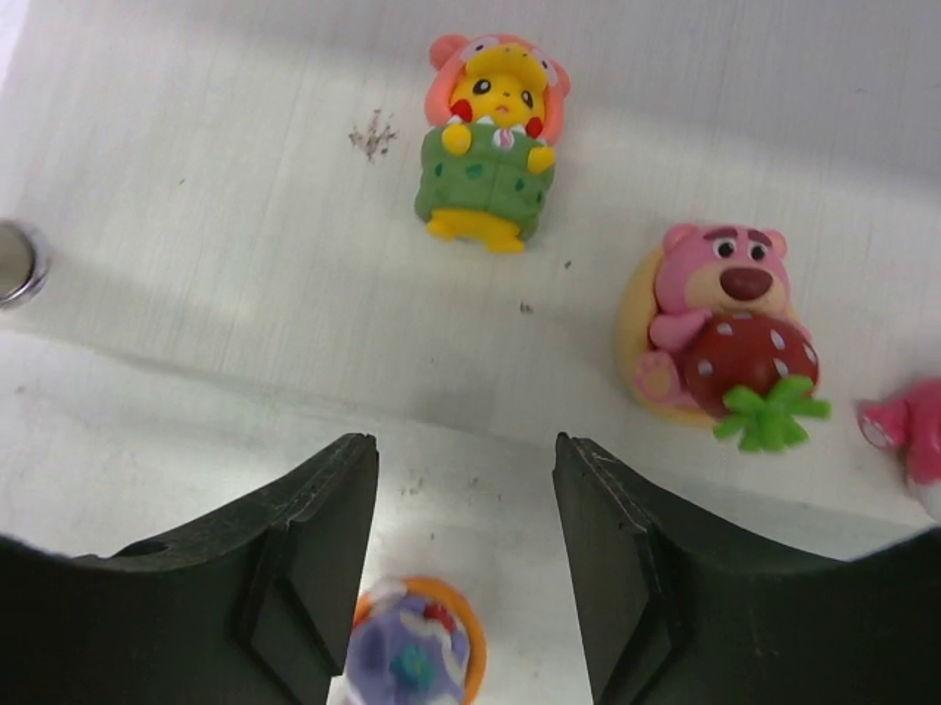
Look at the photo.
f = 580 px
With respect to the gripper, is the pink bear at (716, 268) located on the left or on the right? right
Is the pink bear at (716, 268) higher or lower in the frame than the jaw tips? higher
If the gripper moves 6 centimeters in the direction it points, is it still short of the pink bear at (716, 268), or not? no
